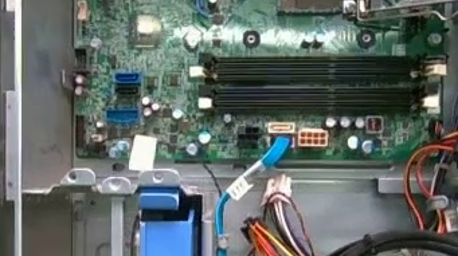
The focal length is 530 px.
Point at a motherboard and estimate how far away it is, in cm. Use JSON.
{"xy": [253, 11], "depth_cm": 35.7}
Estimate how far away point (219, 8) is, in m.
0.359
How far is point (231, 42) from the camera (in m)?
0.358
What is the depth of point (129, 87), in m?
0.359
